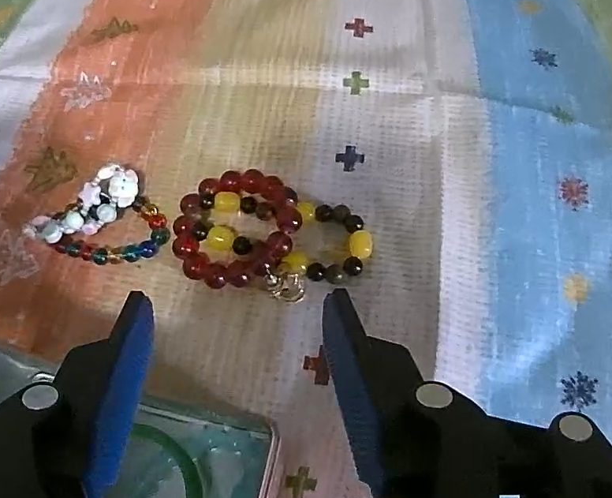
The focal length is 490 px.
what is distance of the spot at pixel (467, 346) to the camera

0.227 m.

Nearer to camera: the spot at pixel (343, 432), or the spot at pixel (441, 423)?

The spot at pixel (441, 423).

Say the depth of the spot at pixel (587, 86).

0.295 m.

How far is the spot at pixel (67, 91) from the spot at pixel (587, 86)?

0.381 m.

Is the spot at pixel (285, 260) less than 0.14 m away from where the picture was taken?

No.

